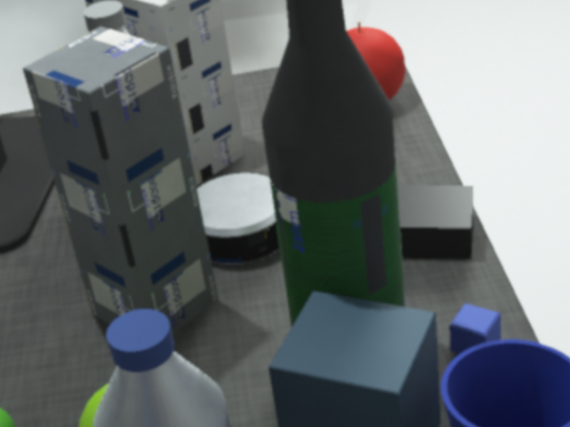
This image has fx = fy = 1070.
The distance between the camera and the box at [357, 396] comes out to 58.2 cm.
In this image, the depth of pixel [428, 327] is roughly 61.0 cm.
By my estimate, pixel [199, 396] is 51.0 cm from the camera.
Measured point to point, the box at [357, 396] and pixel [192, 240] are 21.5 cm apart.
Between pixel [442, 337] and pixel [59, 239], the object deeper in the scene is pixel [59, 239].
